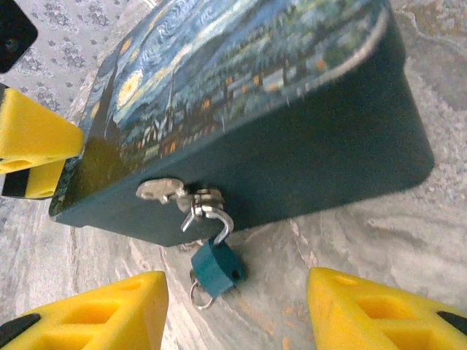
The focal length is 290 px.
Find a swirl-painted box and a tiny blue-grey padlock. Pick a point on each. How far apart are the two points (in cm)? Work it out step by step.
Swirl-painted box: at (276, 103), depth ≈ 7.0 cm
Tiny blue-grey padlock: at (217, 269), depth ≈ 13.3 cm
Offset across the image ≈ 6.4 cm
Depth offset = 13.3 - 7.0 = 6.3 cm
Straight-line distance = sqrt(offset across the image^2 + depth offset^2) = sqrt(6.4^2 + 6.3^2) = 9.0 cm
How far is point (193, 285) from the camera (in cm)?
16.4
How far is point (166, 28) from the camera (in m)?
0.143
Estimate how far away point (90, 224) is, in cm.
14.8
